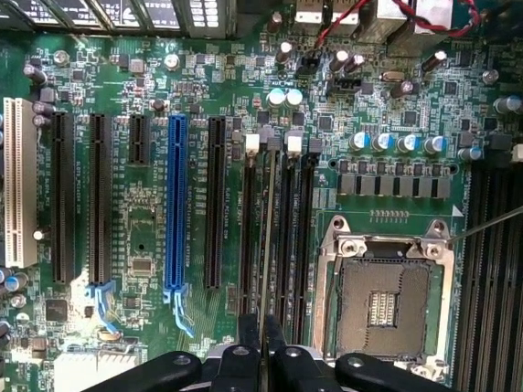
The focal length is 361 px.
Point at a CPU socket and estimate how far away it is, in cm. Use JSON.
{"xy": [386, 300], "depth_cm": 19.9}
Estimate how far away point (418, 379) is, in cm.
9.2
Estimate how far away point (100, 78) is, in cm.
18.8
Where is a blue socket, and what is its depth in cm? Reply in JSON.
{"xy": [178, 201], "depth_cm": 18.7}
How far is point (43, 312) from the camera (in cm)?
19.9
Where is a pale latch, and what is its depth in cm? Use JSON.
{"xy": [253, 143], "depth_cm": 17.6}
